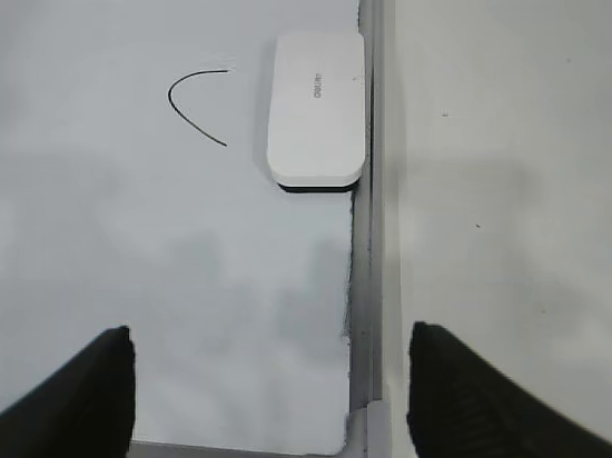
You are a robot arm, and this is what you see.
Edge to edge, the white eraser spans 6cm.
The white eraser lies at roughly 35cm from the camera.
